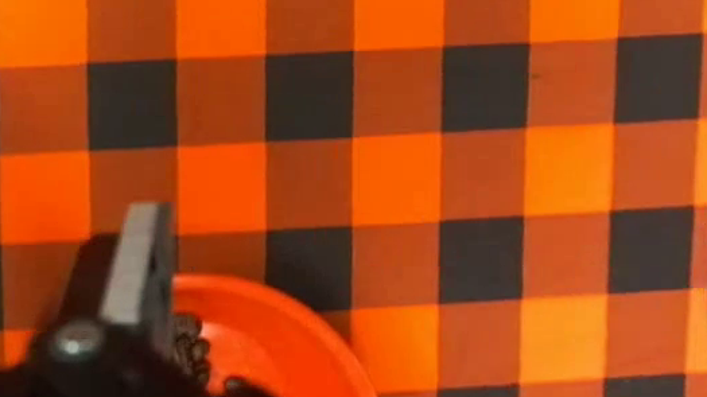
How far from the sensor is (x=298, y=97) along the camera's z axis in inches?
17.70

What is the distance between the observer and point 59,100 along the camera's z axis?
0.435 meters

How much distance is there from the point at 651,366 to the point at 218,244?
0.215 meters

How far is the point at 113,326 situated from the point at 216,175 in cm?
33.7

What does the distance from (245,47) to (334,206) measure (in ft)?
0.277

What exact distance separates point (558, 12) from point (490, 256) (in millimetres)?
117

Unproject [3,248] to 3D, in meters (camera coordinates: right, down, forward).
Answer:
(-0.161, 0.023, 0.443)

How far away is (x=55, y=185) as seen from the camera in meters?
0.441

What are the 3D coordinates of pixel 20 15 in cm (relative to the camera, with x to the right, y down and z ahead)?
(-14.9, -8.2, 42.6)

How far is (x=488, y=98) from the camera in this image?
0.462m

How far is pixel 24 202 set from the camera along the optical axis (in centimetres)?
44.1

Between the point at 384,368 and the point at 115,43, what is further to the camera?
the point at 384,368

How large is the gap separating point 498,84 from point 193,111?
0.141 meters

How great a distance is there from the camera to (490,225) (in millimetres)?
472

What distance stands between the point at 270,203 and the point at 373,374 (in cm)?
9.6

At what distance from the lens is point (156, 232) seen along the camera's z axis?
14.3cm

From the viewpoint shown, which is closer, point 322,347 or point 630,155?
point 322,347

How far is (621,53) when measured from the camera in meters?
0.467

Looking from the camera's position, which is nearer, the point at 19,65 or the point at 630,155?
the point at 19,65

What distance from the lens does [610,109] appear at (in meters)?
0.471

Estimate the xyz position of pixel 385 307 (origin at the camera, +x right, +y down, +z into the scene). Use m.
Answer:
(0.014, 0.051, 0.473)
